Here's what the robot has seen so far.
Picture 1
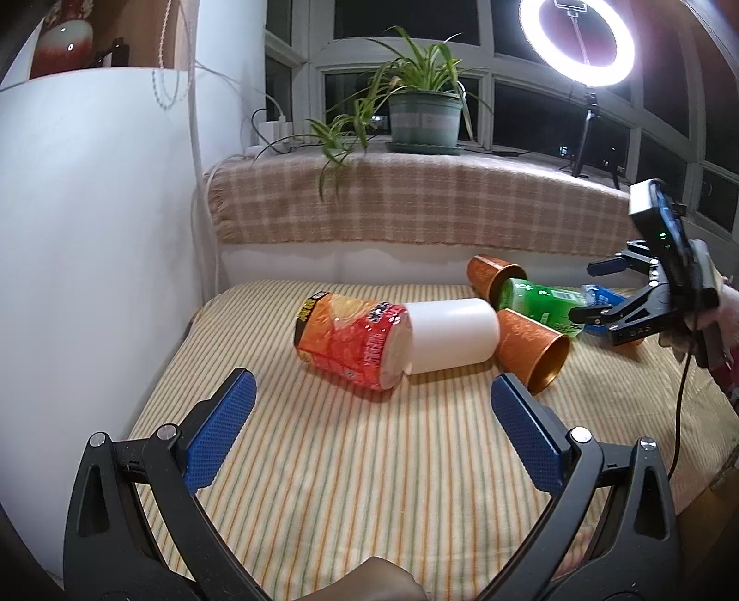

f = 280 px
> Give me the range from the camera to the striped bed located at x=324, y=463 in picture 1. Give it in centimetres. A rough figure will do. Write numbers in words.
Twenty centimetres
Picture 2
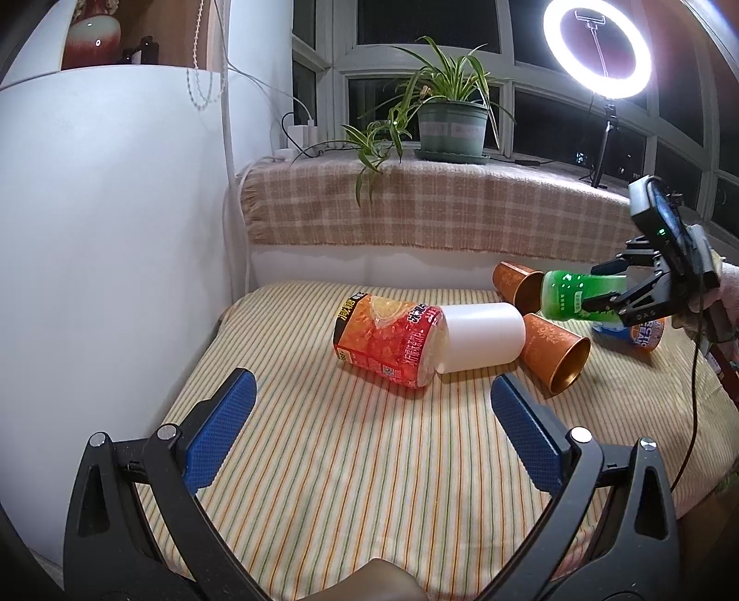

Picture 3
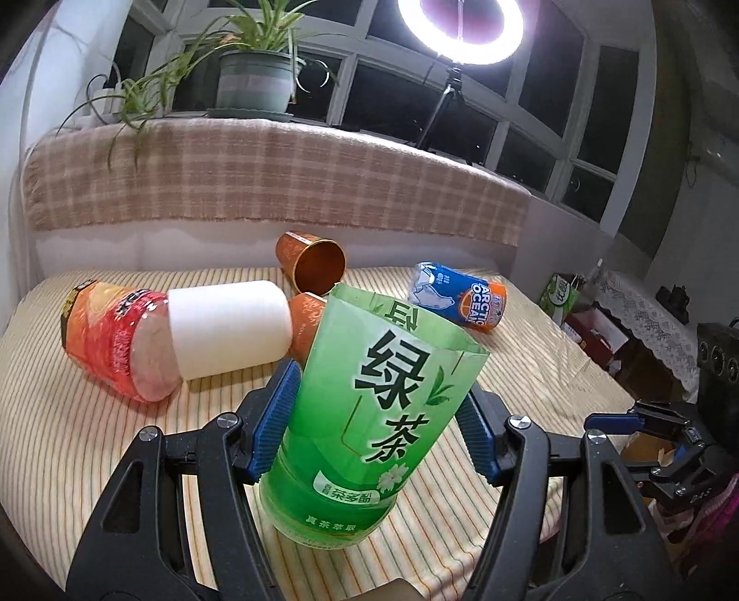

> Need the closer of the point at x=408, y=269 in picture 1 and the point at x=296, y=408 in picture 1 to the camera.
The point at x=296, y=408 in picture 1
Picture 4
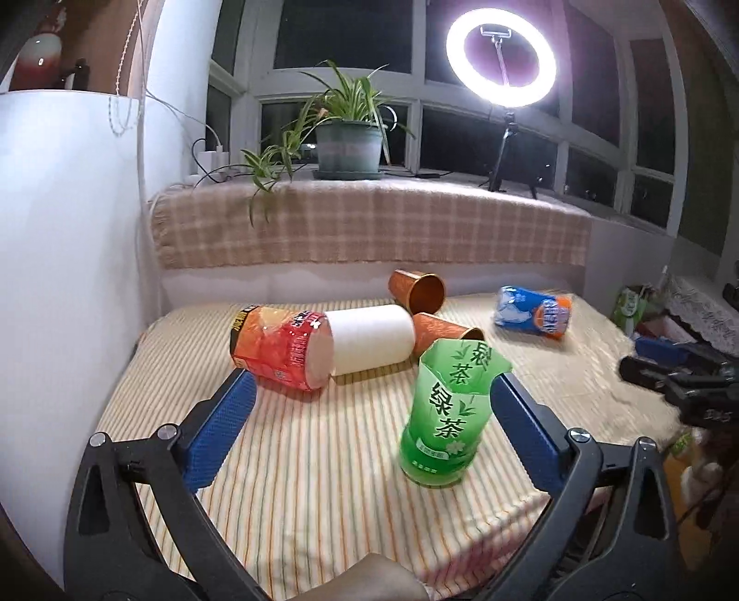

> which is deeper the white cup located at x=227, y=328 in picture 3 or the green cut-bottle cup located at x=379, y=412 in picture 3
The white cup
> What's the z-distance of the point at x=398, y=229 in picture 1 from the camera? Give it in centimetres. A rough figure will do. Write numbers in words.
Forty-two centimetres
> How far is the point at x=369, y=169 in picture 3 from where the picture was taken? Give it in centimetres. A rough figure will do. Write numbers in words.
Thirty-seven centimetres
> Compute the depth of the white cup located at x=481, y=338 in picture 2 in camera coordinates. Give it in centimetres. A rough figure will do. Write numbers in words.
Twenty-seven centimetres
